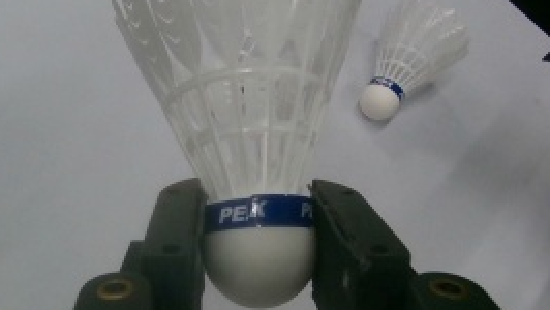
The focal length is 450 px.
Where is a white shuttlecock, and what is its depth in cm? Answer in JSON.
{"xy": [424, 34], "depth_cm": 29.9}
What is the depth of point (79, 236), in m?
0.23
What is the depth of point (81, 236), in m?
0.23
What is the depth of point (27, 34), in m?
0.27
